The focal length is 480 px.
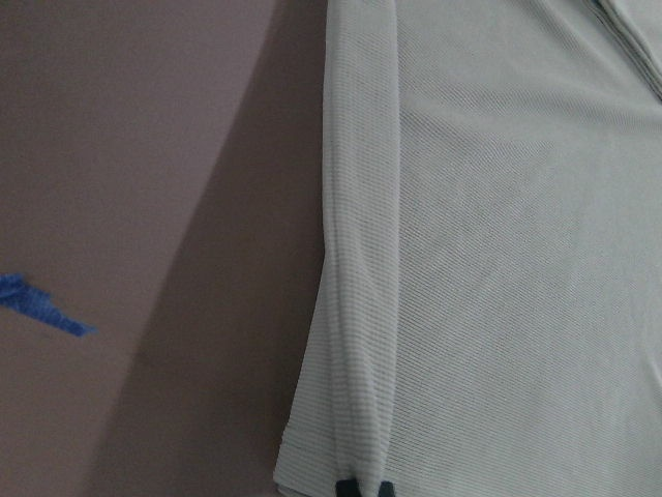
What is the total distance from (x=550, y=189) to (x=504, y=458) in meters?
0.18

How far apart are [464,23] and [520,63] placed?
2.10 inches

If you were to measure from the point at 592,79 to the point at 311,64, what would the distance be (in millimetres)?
244

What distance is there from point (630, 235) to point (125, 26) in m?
0.39

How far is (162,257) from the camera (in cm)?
20.0

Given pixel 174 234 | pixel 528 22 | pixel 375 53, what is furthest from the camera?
pixel 528 22

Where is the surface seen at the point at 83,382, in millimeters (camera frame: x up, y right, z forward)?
(-50, -95, 183)

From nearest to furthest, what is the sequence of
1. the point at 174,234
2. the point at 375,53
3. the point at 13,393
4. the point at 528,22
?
the point at 13,393, the point at 174,234, the point at 375,53, the point at 528,22

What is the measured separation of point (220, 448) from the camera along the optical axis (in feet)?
0.68

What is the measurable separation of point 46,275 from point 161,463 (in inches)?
3.44

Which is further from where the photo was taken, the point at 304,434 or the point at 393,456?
the point at 393,456

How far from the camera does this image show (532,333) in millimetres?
319

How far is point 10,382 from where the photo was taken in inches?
6.74

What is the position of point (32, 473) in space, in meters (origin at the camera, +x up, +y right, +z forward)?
(-0.081, -0.108, 0.173)

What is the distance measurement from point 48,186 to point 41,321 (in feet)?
0.17

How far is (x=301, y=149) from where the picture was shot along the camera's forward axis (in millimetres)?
237

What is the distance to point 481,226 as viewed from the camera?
0.981 feet

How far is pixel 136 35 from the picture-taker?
200mm

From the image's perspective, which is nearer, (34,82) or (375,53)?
(34,82)

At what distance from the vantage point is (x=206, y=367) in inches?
8.16

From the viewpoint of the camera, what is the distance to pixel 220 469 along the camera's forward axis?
0.21m

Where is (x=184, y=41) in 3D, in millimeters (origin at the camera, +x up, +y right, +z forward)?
(92, -64, 210)
